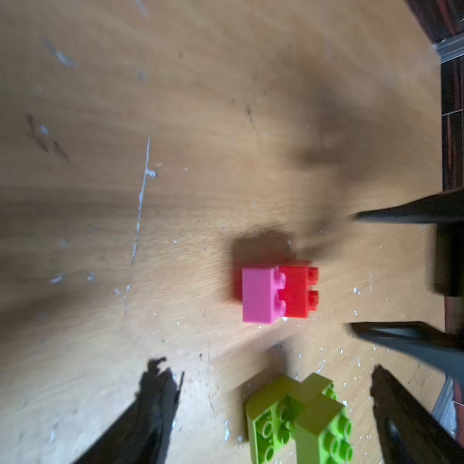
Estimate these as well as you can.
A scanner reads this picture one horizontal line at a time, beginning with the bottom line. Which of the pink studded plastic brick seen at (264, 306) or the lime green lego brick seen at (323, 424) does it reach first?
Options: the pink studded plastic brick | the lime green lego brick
the lime green lego brick
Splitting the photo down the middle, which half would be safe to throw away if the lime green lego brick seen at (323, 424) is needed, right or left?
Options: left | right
left
